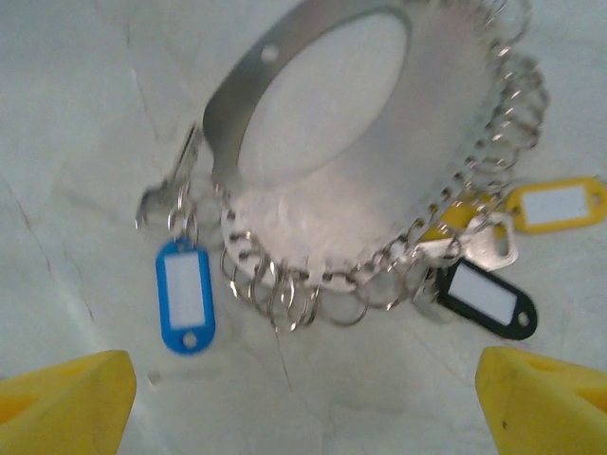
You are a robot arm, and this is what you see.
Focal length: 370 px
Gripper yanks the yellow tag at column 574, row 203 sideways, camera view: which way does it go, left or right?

left

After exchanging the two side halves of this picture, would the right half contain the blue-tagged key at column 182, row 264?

yes

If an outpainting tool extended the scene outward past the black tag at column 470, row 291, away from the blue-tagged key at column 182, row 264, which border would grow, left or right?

right

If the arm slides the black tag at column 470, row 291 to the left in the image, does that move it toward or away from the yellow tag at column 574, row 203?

away from

